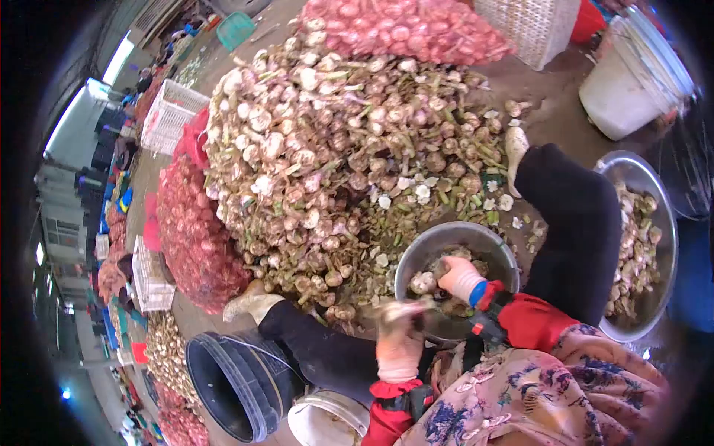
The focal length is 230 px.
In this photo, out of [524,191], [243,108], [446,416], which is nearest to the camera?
[446,416]

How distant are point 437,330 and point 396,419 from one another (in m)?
0.40

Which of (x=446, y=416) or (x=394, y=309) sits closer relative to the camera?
(x=446, y=416)

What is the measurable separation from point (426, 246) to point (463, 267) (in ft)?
0.64

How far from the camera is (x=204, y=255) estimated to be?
0.62m

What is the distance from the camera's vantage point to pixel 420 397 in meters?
0.29

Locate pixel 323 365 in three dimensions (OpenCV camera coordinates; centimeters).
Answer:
(-13.7, 33.8, 49.3)

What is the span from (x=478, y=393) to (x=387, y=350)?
0.549 ft

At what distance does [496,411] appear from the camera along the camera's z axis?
180 millimetres

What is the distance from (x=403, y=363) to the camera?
1.120 feet

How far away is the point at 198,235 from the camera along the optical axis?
61.1cm

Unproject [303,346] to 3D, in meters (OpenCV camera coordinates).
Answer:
(-0.201, 0.316, 0.544)

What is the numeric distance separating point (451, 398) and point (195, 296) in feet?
3.09

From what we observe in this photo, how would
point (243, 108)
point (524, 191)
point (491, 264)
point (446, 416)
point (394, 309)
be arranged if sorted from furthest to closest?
point (491, 264), point (524, 191), point (243, 108), point (394, 309), point (446, 416)

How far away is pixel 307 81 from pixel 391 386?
67.4cm

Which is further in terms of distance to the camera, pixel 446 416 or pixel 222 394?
pixel 222 394

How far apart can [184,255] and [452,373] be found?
0.89 metres

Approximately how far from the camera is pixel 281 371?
0.52 metres

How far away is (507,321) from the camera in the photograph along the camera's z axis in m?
0.31

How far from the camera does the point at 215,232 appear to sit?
2.168 ft

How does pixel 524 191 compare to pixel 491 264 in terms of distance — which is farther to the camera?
pixel 491 264

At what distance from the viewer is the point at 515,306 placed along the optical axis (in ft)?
1.01

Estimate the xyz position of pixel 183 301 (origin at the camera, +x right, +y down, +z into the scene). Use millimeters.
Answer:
(-1337, 496, 1101)
